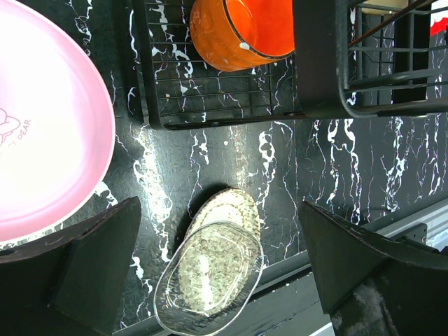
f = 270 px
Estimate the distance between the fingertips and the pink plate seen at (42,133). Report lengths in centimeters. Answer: About 19.9 centimeters.
